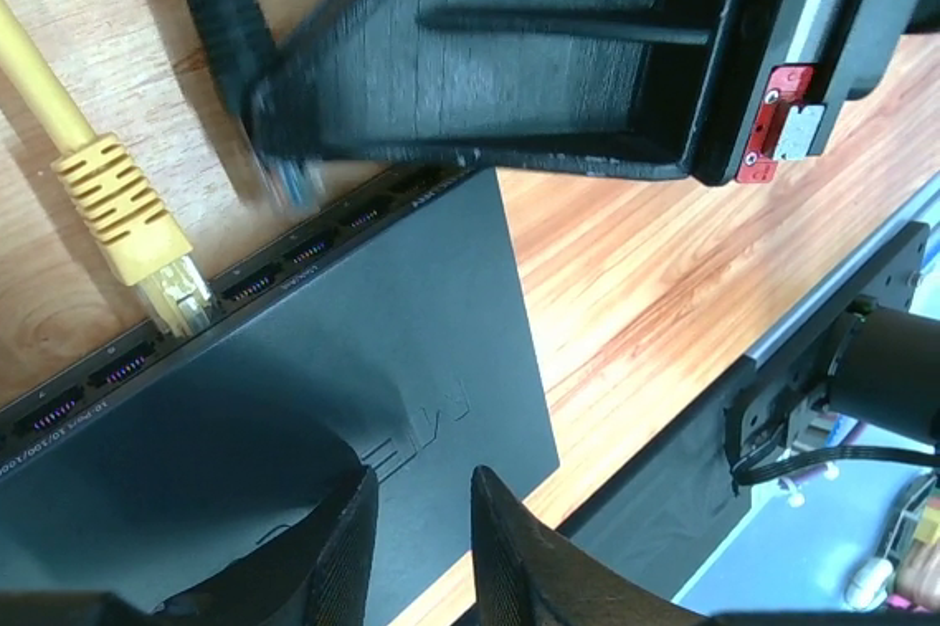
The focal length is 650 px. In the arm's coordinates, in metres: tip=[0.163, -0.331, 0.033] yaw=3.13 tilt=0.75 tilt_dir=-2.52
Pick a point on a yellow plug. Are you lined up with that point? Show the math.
Yellow plug: pixel (144, 246)
Going straight down, the gripper lands at: (398, 470)
Offset right in the image ≈ -0.048 m
Offset up in the image ≈ 0.058 m
Image right, in the arm's axes = (cos(yaw), sin(yaw)) = (cos(3.13), sin(3.13)) = (-1.000, 0.012)
Image up, in the arm's axes = (-sin(yaw), cos(yaw)) = (-0.012, -1.000)
Move = offset right × image right + offset up × image up = -0.048 × (-1.000, 0.012) + 0.058 × (-0.012, -1.000) = (0.047, -0.059) m
New position = tip + move = (0.163, -0.331) + (0.047, -0.059) = (0.210, -0.390) m
Length of the move = √(0.047² + (-0.059)²) = 0.075 m
Lined up (within 0.02 m)? 0.075 ≥ 0.02, so no
